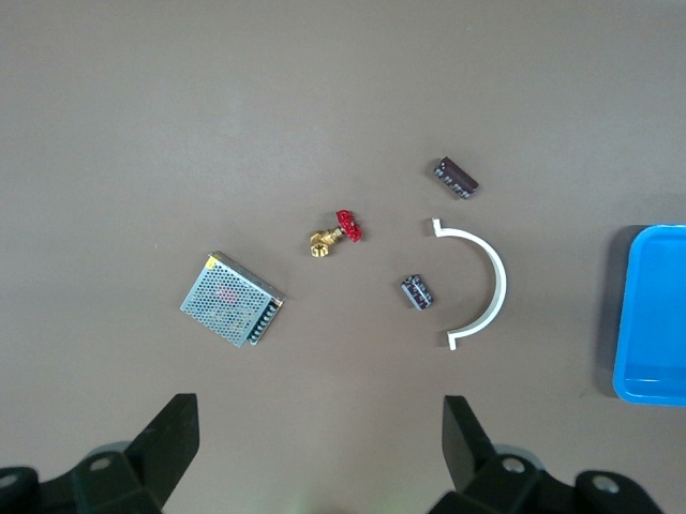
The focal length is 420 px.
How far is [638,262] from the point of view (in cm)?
56.9

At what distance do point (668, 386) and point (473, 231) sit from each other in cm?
37.9

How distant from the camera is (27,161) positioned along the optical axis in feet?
2.108

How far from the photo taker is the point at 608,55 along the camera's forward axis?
1.836 ft

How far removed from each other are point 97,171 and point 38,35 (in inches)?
8.20

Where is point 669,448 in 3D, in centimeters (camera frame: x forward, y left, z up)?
(64.6, -50.5, -29.2)

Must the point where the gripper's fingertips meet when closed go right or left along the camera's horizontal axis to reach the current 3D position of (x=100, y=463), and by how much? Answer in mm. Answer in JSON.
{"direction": "left", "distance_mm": 53}

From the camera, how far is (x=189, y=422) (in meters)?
0.146

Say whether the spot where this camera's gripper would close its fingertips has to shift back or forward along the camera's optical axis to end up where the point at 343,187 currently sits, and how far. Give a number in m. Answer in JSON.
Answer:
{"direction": "forward", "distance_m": 0.451}

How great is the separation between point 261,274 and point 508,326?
38.8 cm

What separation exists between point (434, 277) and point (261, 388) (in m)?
0.333

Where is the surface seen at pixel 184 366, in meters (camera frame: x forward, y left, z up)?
(0.682, 0.266, -0.174)

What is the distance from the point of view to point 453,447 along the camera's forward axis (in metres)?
0.135

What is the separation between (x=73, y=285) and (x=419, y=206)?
56.9 centimetres

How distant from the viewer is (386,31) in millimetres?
574

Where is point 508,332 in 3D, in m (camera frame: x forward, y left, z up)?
(0.634, -0.248, -0.109)

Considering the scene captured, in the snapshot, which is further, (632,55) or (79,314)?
(79,314)

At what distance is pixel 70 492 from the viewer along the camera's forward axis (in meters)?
0.099

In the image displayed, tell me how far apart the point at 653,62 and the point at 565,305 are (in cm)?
35.2

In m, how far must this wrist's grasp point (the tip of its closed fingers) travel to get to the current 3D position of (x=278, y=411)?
0.561

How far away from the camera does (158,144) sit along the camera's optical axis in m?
0.623

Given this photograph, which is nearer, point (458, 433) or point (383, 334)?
point (458, 433)

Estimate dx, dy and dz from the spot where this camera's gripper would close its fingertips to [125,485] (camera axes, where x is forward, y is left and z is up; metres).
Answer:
(-0.065, 0.043, 0.008)

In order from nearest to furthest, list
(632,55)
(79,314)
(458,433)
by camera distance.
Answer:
1. (458,433)
2. (632,55)
3. (79,314)

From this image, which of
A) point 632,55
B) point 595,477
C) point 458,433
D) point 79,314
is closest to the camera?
point 595,477

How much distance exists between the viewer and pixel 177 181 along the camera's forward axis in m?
0.631

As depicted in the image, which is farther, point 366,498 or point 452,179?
point 366,498
